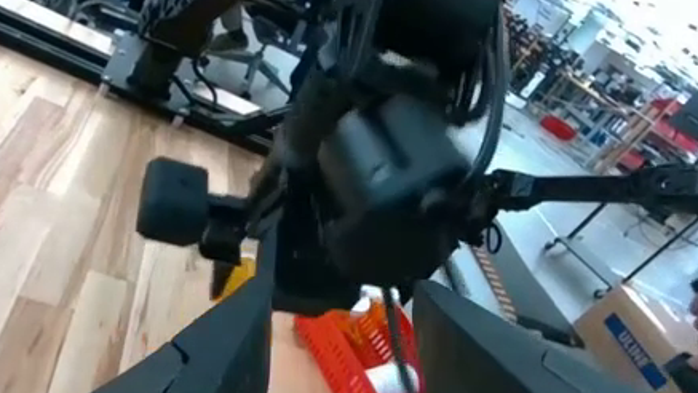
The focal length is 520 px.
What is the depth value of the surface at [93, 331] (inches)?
15.4
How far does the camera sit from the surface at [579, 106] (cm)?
505.4
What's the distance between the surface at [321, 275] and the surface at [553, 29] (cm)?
542.2
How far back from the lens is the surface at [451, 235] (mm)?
238
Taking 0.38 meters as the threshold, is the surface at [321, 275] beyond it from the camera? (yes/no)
no
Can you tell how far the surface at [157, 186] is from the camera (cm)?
30.3
